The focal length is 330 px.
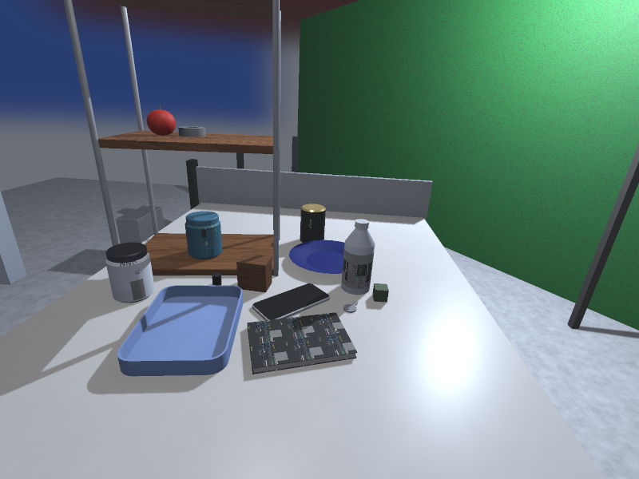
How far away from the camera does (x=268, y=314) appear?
0.647m

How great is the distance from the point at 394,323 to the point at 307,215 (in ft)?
1.404

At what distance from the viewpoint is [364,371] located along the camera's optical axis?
1.746ft

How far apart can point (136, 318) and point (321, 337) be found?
35.3cm

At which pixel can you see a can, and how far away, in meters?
[312,223], 0.967 meters

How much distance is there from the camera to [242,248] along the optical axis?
0.910 meters

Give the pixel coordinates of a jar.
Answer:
(129, 272)

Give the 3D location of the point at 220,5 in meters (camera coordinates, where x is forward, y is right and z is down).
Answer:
(0.722, -0.214, -0.506)

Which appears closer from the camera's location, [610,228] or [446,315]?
[446,315]

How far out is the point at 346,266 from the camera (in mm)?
738

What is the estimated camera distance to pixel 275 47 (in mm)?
626

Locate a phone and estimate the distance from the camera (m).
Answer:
(290, 302), 0.693 m

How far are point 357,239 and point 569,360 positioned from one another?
2013mm

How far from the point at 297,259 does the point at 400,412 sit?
1.587 ft

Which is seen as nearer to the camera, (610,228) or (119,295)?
(119,295)

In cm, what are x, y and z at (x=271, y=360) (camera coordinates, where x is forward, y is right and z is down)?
(52.8, -7.5, 19.2)

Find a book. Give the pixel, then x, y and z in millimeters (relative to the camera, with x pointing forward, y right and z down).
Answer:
(298, 342), at (570, -36, 177)

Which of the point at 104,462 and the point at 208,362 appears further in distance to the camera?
the point at 208,362

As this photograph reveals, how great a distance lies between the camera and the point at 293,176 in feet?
4.220

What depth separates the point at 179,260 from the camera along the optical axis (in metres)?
0.825

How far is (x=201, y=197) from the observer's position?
1346 millimetres
